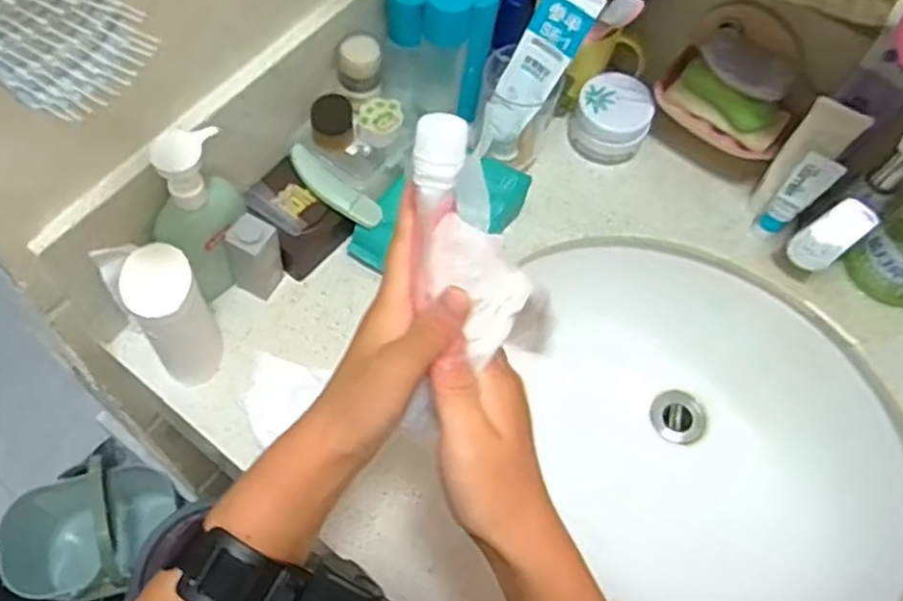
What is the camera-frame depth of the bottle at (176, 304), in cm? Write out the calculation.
Opposite edges: (138, 247), (202, 383)
Physical size across the view ≈ 12.3 cm
Apparent size = √((202 − 138)² + (383 − 247)²) = 150 px
Focal length ≈ 710 px
Depth = focal length × physical size / apparent size = 710 × 12.3 / 150 = 58.2 cm
